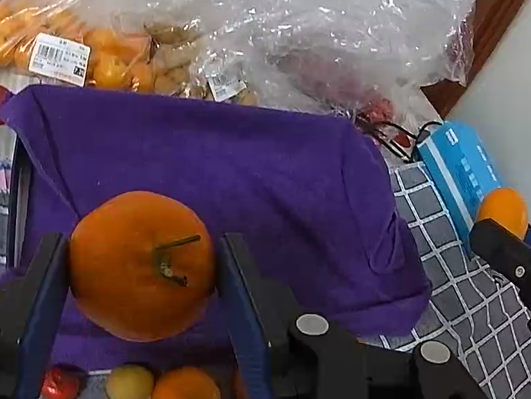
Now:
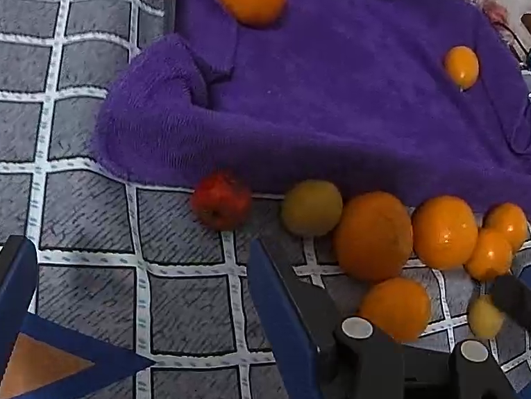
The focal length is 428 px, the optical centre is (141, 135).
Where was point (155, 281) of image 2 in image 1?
out of view
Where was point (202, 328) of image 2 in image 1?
out of view
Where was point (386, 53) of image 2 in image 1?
[233, 206]
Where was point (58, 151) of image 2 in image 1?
out of view
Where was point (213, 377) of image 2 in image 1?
out of view
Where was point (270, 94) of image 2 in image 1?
hidden
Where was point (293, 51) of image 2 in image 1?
hidden
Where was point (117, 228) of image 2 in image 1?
out of view
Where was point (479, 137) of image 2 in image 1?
[332, 267]
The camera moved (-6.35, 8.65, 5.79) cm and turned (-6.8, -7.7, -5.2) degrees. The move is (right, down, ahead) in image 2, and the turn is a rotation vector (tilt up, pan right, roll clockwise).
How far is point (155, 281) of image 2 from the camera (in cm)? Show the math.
Same point in image 1: out of view, so can't triangulate
Depth by eye ≈ 15.7 cm
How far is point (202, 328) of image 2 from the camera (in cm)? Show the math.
Same point in image 1: out of view, so can't triangulate
Depth by eye ≈ 14.8 cm
